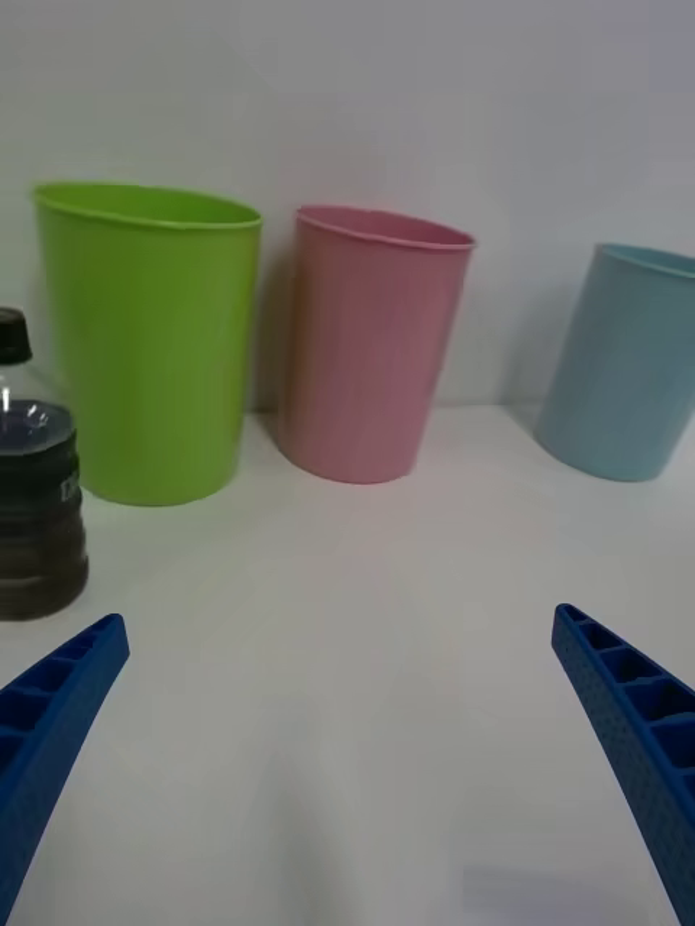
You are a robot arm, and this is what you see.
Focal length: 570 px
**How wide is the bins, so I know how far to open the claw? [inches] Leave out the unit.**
6.0

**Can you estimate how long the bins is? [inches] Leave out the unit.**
10.6

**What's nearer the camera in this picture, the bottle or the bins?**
bottle

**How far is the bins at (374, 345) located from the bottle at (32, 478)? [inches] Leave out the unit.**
11.0

